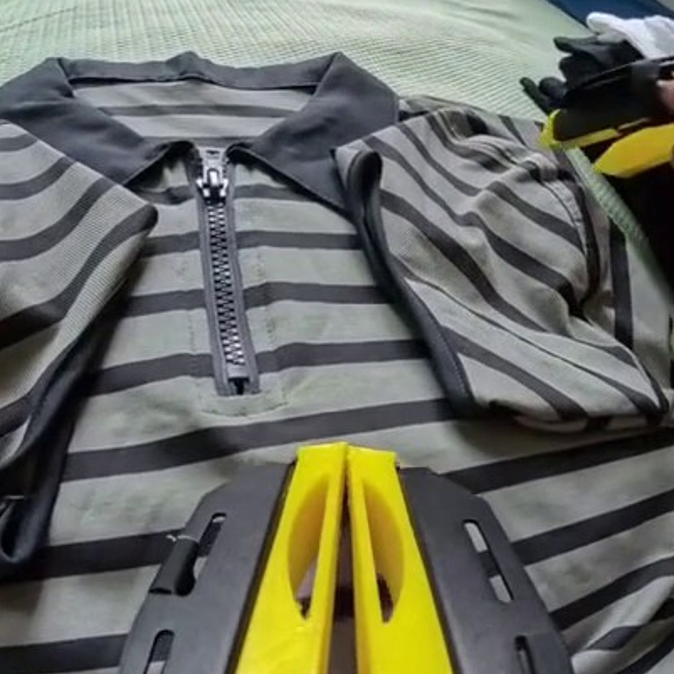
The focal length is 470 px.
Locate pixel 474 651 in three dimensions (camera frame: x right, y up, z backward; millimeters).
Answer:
(23, -50, -63)

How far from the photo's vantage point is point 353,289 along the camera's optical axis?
0.247 meters

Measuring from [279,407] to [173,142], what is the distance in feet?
0.626

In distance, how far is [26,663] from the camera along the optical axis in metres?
0.125

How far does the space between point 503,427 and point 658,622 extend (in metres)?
0.136

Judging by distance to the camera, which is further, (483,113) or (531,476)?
(483,113)

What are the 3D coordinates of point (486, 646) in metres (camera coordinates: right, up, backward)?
(0.025, -0.050, -0.064)

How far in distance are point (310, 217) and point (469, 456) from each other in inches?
6.26

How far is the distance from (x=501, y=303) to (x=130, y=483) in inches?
8.38

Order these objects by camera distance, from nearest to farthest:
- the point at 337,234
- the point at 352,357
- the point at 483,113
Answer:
1. the point at 352,357
2. the point at 337,234
3. the point at 483,113

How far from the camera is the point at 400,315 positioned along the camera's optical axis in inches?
9.57

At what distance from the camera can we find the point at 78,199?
0.239 m

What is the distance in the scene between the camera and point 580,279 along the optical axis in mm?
288

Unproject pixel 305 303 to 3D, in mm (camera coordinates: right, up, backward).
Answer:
(-16, 17, -236)

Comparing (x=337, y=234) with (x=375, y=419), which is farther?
(x=337, y=234)

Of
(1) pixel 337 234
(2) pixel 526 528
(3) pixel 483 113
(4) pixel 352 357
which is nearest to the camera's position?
(2) pixel 526 528

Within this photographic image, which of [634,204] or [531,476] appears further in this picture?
[634,204]

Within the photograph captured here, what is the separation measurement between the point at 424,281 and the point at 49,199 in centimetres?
20.9

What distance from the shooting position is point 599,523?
0.627 ft

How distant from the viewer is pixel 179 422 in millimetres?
188

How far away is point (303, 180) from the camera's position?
0.287m

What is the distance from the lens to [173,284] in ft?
0.746

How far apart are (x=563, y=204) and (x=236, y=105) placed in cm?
24.5
